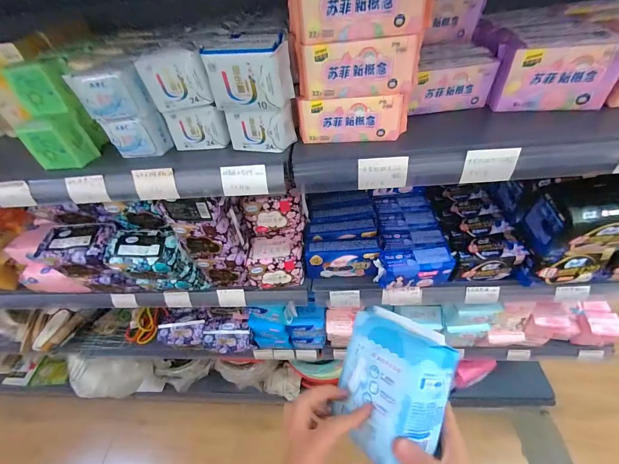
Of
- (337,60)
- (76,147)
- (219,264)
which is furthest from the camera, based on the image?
(219,264)

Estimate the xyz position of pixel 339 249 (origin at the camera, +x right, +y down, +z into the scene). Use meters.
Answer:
(0.067, 0.040, 0.631)

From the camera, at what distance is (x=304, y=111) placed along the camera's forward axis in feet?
1.38

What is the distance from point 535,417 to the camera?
118.1 cm

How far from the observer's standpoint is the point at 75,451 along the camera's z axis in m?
1.32

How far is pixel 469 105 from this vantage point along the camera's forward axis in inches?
18.76

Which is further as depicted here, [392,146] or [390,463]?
[392,146]

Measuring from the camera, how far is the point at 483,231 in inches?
24.60

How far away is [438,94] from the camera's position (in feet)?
1.50

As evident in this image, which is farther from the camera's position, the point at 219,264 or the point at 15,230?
the point at 15,230

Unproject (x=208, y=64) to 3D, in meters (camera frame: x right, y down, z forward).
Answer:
(-0.127, -0.211, 0.353)

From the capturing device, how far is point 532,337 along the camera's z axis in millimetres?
803

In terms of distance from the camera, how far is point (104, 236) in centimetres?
59.6

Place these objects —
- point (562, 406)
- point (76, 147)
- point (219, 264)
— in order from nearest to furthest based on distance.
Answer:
point (76, 147), point (219, 264), point (562, 406)

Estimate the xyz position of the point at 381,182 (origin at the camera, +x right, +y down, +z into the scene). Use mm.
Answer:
(107, -74, 421)

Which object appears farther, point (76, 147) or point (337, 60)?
point (76, 147)

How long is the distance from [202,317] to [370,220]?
619mm

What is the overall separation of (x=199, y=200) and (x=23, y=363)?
1640 mm

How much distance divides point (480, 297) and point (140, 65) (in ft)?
2.51

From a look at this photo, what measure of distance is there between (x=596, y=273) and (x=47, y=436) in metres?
2.26

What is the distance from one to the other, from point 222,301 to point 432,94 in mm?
627

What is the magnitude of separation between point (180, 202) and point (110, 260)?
0.701ft

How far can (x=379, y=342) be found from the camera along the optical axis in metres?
0.27
